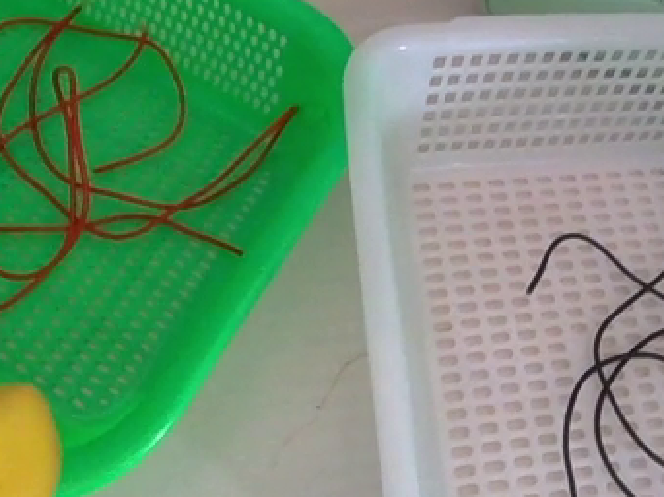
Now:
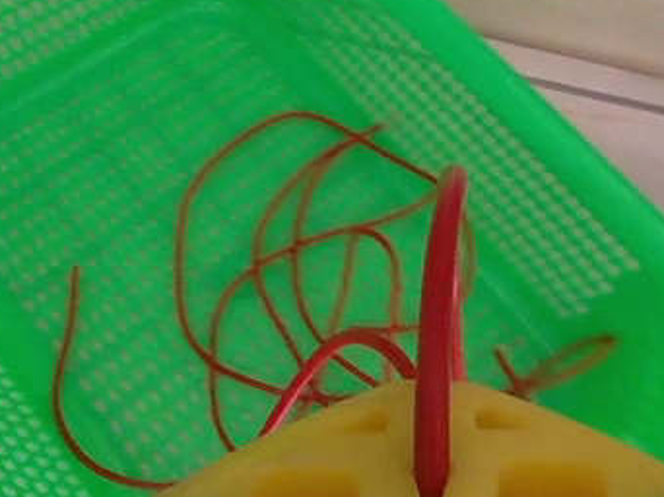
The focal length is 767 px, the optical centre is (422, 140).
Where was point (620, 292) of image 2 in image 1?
[286, 68]
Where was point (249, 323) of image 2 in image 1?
[8, 191]
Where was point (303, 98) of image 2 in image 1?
[11, 8]
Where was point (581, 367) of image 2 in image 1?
[283, 139]
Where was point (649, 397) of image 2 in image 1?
[320, 130]
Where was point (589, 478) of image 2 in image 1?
on the gripper
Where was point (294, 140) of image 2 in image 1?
[11, 44]
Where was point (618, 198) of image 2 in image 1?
out of view
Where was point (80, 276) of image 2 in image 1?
out of view
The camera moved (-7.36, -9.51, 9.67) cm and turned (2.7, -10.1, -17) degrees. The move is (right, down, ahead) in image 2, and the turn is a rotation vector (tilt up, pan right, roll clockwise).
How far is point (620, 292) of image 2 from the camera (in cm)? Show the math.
Same point in image 1: (286, 68)
Lens distortion: small
Corrected for the turn = (286, 68) rotated by (-2.7, 10.1, 17) degrees = (442, 88)
Disparity in y = 88 − 292 = -204 px
Pixels from centre = 88 − 140 = -52 px
Depth = (focal length × move down − pixels from centre × move ahead) / disparity = (767 × (-9.51) − (-52) × 9.67) / (-204) = (-7294.17 − (-502.84)) / (-204) = -6791.33 / (-204) = 33.3 cm
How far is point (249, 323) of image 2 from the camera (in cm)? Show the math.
Same point in image 1: (8, 191)
Lens distortion: small
Corrected for the turn = (8, 191) rotated by (-2.7, 10.1, 17) degrees = (165, 126)
Disparity in y = 126 − 323 = -197 px
Pixels from centre = 126 − 140 = -14 px
Depth = (focal length × move down − pixels from centre × move ahead) / disparity = (767 × (-9.51) − (-14) × 9.67) / (-197) = (-7294.17 − (-135.38)) / (-197) = -7158.79 / (-197) = 36.3 cm
